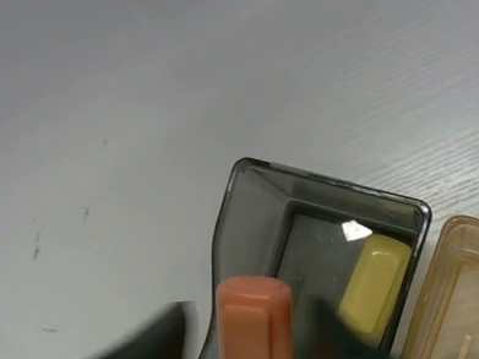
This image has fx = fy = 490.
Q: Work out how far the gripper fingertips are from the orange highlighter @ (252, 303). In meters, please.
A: My estimate: 0.015 meters.
